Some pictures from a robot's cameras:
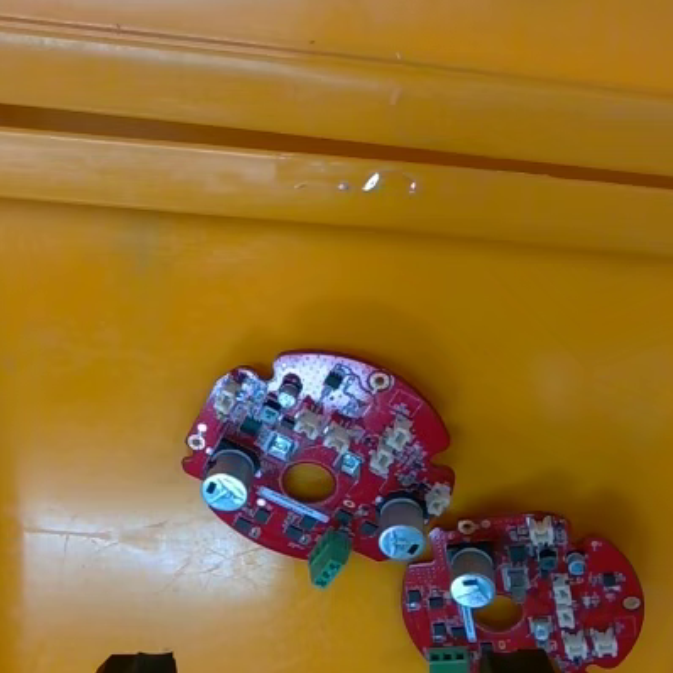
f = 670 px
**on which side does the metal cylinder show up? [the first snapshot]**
Left.

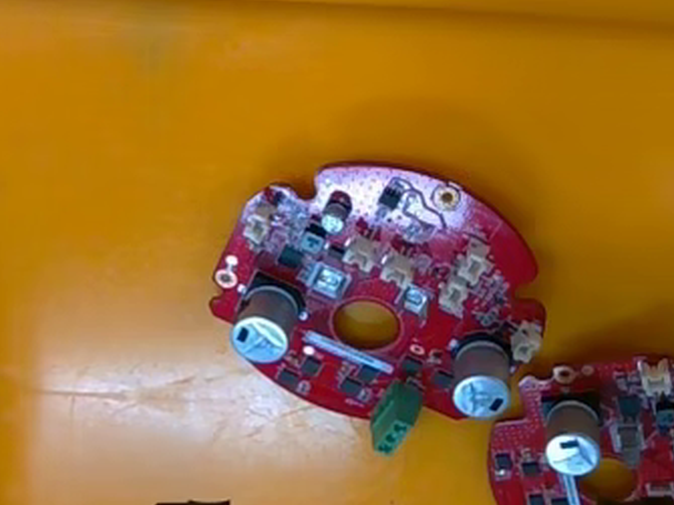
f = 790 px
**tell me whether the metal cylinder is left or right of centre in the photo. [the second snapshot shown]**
Right.

